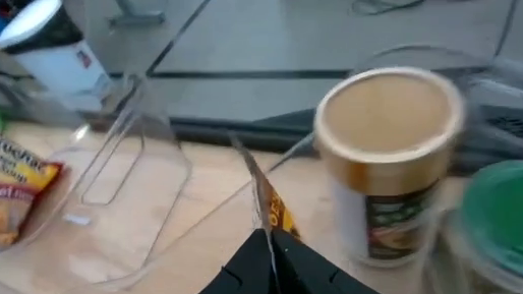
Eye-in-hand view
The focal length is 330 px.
<question>Ignore everything else; how wide is the gold-lidded jar at column 390, row 164 (centimeters)? Leave out the unit.</question>
<answer>6.1</answer>
<question>Where along the depth axis is the green-lidded jar at column 512, row 218, counting from the camera (centimeters)? Leave out the unit.</question>
<answer>10.3</answer>
<question>I need the actual distance from the gold-lidded jar at column 390, row 164 to the green-lidded jar at column 512, row 218, not the on-screen one. I need it in centimeters. Leave out the unit.</question>
<answer>4.2</answer>
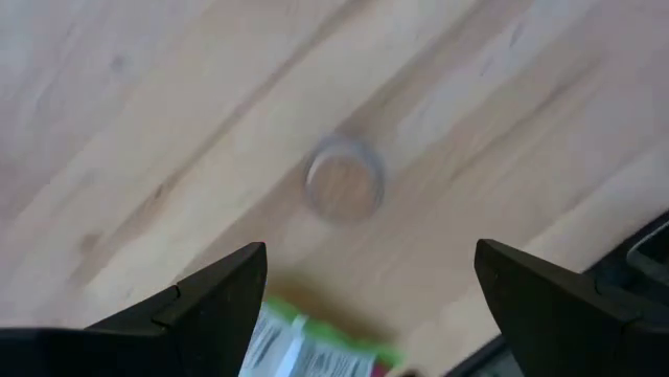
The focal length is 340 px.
<question>Ignore everything else; how wide is the cork lid (centimeters)? Leave out the unit.</question>
<answer>4.8</answer>
<question>Where along the depth axis is the cork lid, counting from the camera (centimeters)? Leave out the unit.</question>
<answer>21.0</answer>
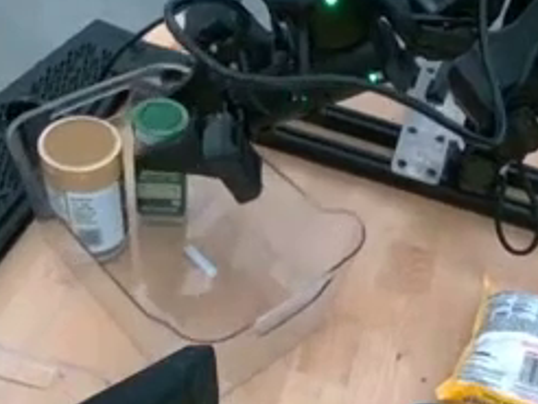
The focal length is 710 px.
<question>Ignore everything else; how wide is the tan-lidded spice jar at column 84, row 180 (centimeters)? Leave out the unit.</question>
<answer>5.6</answer>
<question>Where along the depth axis is the tan-lidded spice jar at column 84, row 180, counting from the camera (centimeters)? Leave out the unit.</question>
<answer>50.5</answer>
